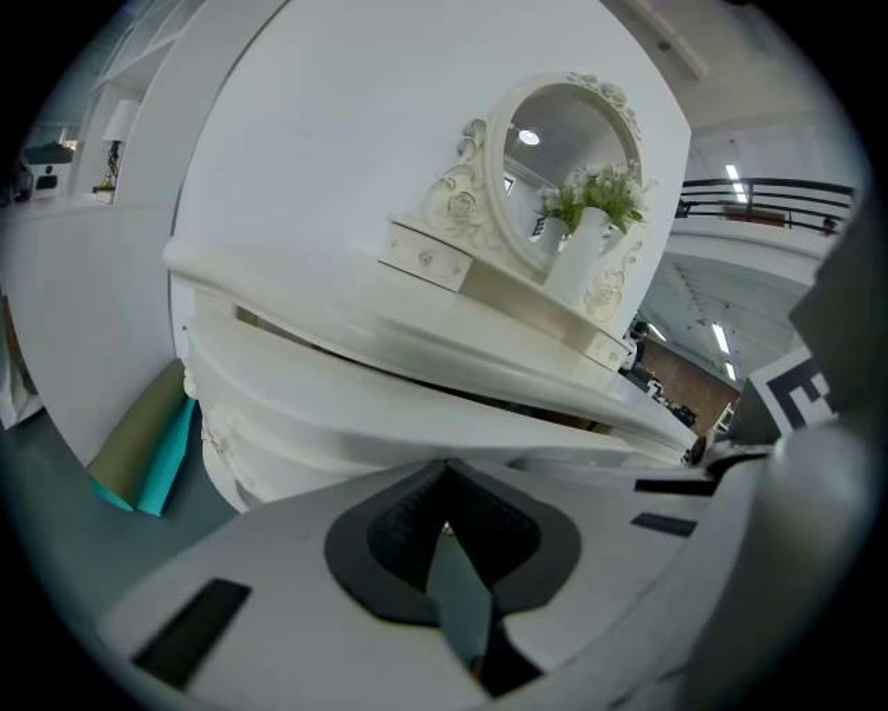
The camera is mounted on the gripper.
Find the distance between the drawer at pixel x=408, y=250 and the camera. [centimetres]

35.4 cm

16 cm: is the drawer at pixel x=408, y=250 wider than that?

no

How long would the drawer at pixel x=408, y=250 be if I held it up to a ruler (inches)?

6.3 in

